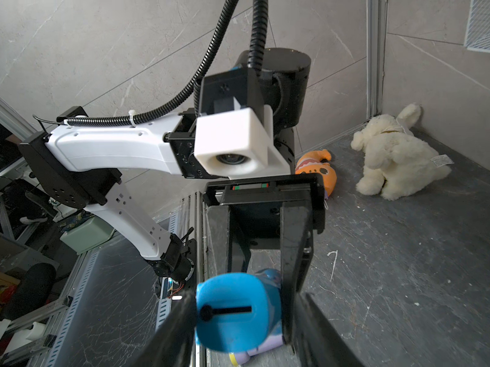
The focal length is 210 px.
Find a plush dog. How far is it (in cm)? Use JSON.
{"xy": [399, 156], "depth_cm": 44.2}
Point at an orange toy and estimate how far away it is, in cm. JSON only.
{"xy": [309, 164], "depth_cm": 55.7}
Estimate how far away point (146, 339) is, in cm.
51.1
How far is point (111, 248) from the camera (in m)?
0.816
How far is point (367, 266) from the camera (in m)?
0.425
